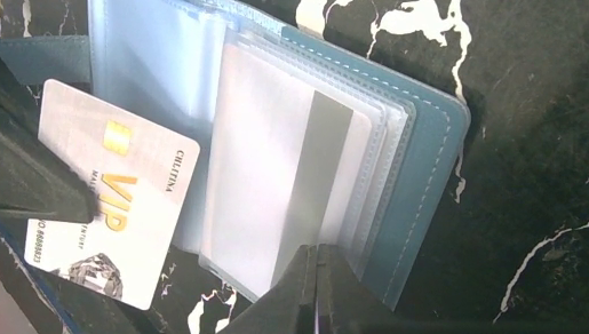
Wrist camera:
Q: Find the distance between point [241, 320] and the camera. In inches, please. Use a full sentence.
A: Judging by eye, point [241, 320] is 3.4 inches from the camera.
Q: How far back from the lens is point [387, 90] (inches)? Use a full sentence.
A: In this image, the depth of point [387, 90] is roughly 5.1 inches.
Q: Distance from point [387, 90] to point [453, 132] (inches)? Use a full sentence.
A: The distance of point [453, 132] from point [387, 90] is about 0.8 inches.
